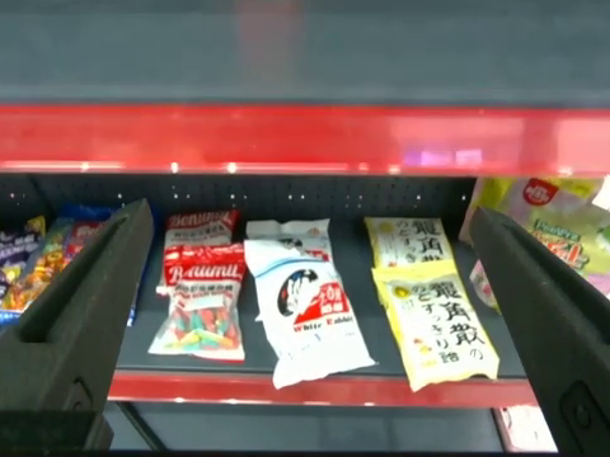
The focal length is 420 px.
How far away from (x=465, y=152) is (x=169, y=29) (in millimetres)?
235

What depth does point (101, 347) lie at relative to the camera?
0.294ft

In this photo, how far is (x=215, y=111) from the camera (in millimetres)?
244

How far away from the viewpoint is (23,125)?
243 millimetres

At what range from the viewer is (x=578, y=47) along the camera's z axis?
30.5 centimetres

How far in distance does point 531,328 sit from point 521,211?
517 millimetres

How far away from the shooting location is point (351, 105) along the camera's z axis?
0.25 meters

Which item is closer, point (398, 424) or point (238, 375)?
point (238, 375)

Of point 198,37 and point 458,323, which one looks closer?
point 198,37

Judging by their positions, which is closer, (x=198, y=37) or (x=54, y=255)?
(x=198, y=37)

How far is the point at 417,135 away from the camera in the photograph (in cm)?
25.4

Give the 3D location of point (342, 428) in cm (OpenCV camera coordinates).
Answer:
(7.9, 42.1, 87.1)

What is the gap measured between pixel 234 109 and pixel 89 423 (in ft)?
0.68

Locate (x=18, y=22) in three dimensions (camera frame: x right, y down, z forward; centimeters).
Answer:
(-23.4, -16.9, 32.9)

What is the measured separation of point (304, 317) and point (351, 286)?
0.375 feet

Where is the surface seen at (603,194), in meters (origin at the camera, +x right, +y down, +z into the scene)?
(0.396, -0.045, 0.572)

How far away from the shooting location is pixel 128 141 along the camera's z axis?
24.8cm

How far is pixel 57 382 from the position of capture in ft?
0.23

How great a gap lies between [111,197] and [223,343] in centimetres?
33.5

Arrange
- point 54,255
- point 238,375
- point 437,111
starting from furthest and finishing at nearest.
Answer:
point 54,255, point 238,375, point 437,111

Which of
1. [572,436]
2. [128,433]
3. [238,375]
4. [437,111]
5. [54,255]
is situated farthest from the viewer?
[128,433]

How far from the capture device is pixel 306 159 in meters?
0.26

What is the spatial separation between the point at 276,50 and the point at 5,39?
0.681 ft
